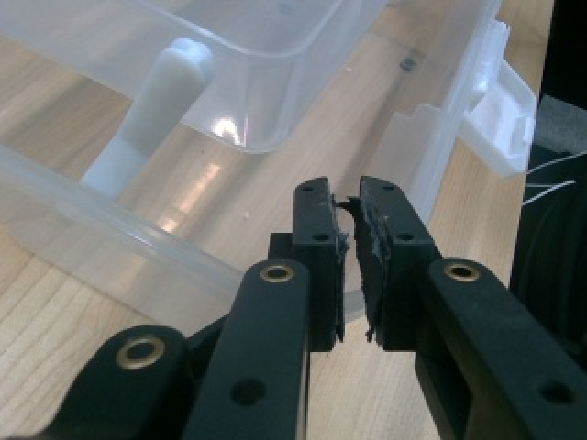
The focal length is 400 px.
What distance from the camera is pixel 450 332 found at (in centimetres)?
6.4

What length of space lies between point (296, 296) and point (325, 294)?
0.016 m

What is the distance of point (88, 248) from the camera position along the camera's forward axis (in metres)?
0.165

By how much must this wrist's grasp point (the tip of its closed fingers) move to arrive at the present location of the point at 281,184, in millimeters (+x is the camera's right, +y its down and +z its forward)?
(-23, -24, 136)

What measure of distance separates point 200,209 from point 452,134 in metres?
0.143

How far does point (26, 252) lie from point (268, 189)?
128mm

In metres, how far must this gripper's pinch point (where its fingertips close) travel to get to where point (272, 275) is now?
0.038

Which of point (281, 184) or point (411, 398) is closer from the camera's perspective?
point (411, 398)

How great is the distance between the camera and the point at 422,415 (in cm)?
18.2

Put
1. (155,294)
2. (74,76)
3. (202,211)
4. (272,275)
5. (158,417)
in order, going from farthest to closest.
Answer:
(74,76) > (202,211) > (155,294) > (272,275) > (158,417)

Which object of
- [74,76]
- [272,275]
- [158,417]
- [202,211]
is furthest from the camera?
[74,76]

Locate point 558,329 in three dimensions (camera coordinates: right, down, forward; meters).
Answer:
(0.165, 0.068, 0.237)

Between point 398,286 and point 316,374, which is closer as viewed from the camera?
point 398,286

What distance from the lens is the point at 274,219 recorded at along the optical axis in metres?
0.232

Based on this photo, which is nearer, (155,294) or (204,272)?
(204,272)

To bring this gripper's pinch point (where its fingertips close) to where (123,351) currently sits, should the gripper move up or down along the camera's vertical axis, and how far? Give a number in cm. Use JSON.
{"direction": "down", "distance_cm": 1.8}

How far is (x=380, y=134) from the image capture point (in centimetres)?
28.4

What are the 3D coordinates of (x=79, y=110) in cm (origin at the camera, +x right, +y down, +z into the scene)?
(-13.4, -6.9, 25.7)

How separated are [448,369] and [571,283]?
23.0 cm

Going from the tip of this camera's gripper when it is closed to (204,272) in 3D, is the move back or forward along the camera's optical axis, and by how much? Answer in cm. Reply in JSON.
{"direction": "back", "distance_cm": 1.9}

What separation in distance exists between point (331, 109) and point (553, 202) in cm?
18.7

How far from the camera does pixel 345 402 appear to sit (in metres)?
0.183

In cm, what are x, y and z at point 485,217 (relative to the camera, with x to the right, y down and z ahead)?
(12.7, -0.2, 25.5)

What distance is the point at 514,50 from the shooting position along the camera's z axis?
0.380 meters

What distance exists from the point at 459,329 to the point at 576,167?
1.123 ft

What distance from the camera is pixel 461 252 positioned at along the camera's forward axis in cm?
23.8

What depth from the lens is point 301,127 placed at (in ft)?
0.908
